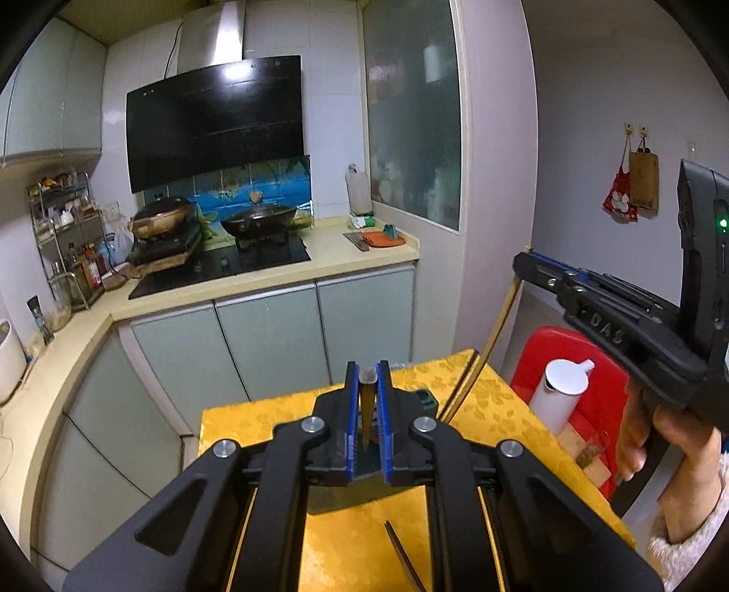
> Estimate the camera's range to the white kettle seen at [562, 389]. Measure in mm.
Around 544 mm.
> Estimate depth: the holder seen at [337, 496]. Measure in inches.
I'd estimate 12 in.
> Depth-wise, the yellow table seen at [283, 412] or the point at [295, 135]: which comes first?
It's the yellow table seen at [283, 412].
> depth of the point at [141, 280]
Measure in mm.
Somewhere near 929 mm.
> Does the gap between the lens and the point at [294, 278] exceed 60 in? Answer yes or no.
No
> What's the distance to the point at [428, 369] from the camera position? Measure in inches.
The point at [428, 369] sits about 25 in away.
